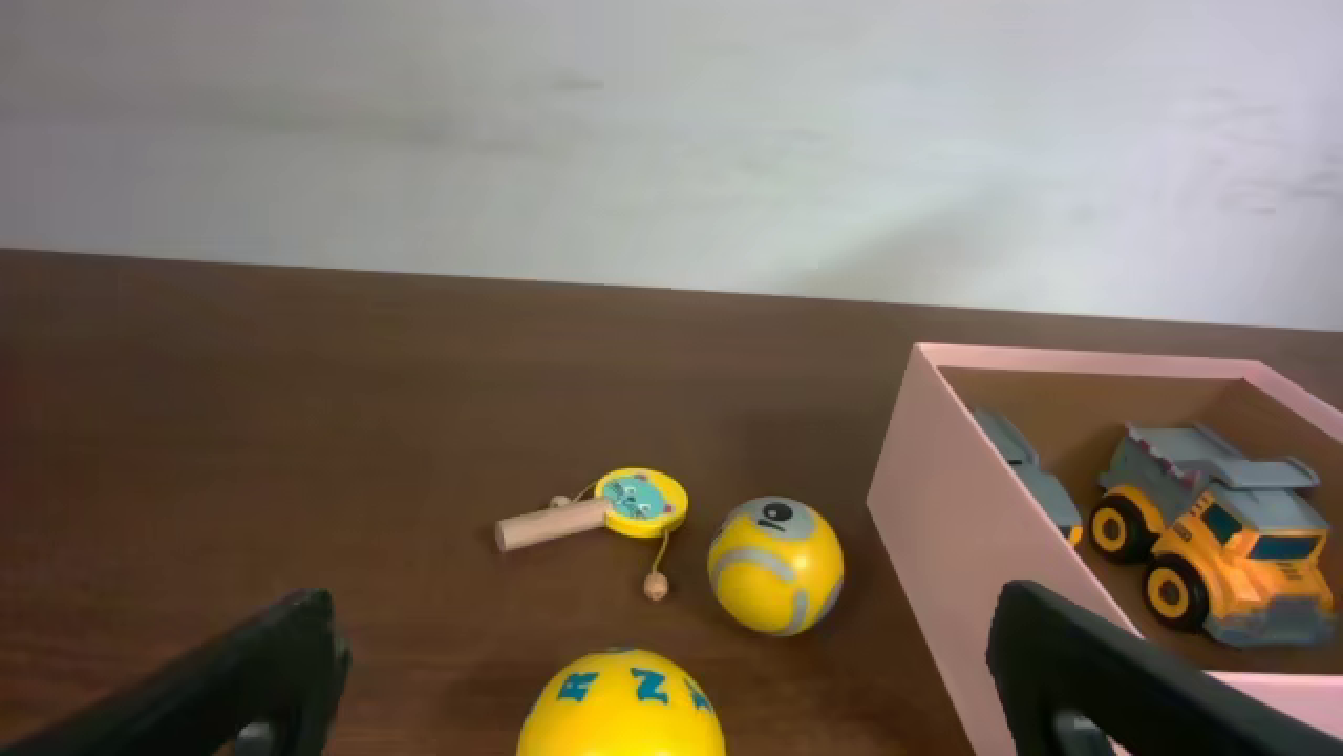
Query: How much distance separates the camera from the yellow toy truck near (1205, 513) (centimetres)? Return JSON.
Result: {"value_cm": 30.7}
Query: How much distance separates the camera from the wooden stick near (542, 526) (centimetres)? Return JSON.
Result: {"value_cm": 32.8}
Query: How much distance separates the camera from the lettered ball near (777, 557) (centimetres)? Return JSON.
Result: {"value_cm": 27.3}
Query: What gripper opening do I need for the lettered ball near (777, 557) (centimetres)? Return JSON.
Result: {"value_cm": 5.5}
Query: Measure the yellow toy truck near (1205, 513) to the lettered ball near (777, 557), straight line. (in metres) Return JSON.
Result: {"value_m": 0.204}
